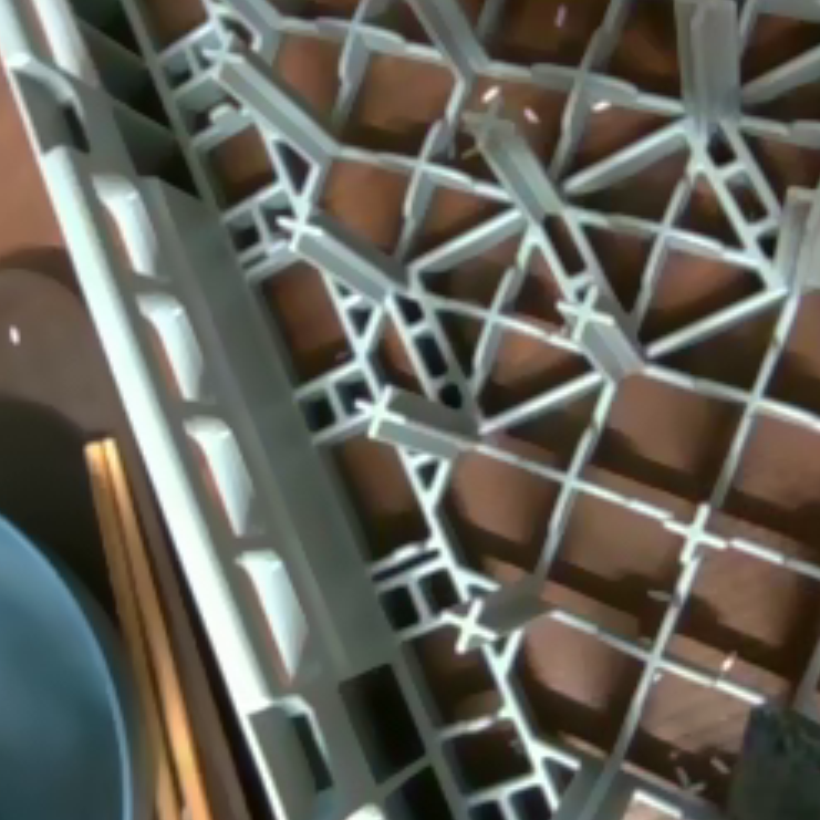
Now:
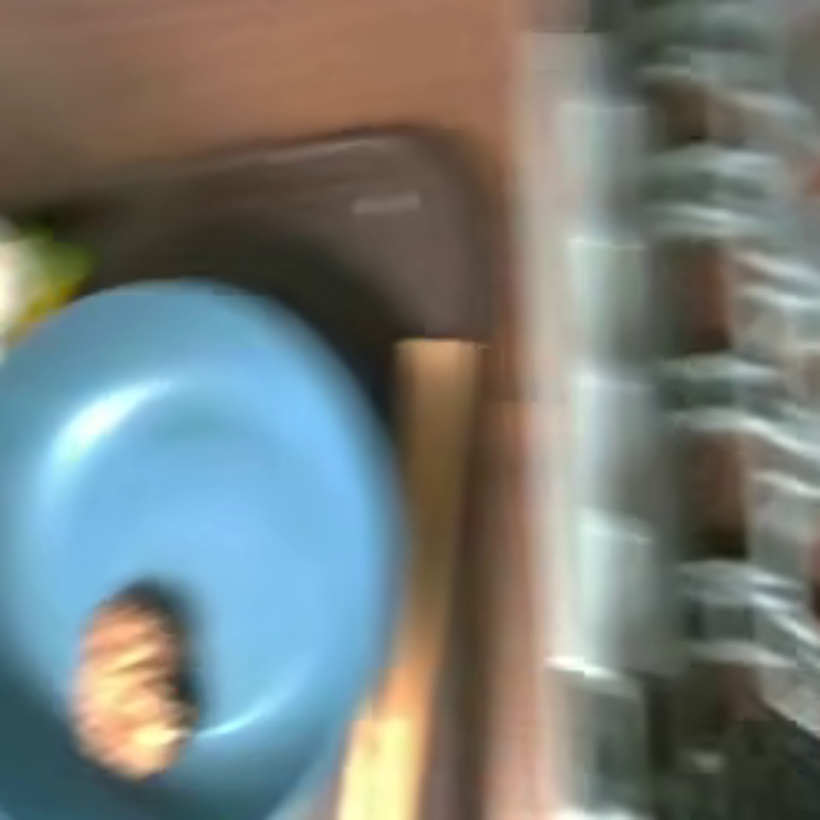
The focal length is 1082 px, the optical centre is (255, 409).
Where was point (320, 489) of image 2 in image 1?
[43, 622]
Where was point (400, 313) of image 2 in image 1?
[67, 425]
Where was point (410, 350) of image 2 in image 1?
[88, 455]
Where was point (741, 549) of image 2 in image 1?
[406, 528]
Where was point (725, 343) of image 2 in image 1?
[325, 354]
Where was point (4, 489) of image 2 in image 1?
out of view
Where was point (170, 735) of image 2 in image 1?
out of view
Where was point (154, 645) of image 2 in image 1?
out of view
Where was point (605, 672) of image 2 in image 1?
[280, 700]
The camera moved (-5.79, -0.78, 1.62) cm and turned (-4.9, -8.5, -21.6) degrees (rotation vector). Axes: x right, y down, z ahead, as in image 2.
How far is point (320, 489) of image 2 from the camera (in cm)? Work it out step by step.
In image 1: (43, 622)
Lens distortion: small
Corrected for the turn = (43, 622) rotated by (4.9, 8.5, 21.6) degrees = (160, 465)
Disparity in x = 160 - 320 = -160 px
Pixels from centre = 160 - 255 = -95 px
Depth = (focal length * move right - pixels from centre * move ahead) / disparity = (1082 * (-5.79) - (-95) * 1.62) / (-160) = (-6264.78 - (-153.9)) / (-160) = -6110.88 / (-160) = 38.2 cm
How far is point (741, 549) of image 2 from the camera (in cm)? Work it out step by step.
In image 1: (406, 528)
Lens distortion: small
Corrected for the turn = (406, 528) rotated by (4.9, 8.5, 21.6) degrees = (530, 518)
Disparity in x = 530 - 741 = -211 px
Pixels from centre = 530 - 255 = 275 px
Depth = (focal length * move right - pixels from centre * move ahead) / disparity = (1082 * (-5.79) - 275 * 1.62) / (-211) = (-6264.78 - 445.5) / (-211) = -6710.28 / (-211) = 31.8 cm
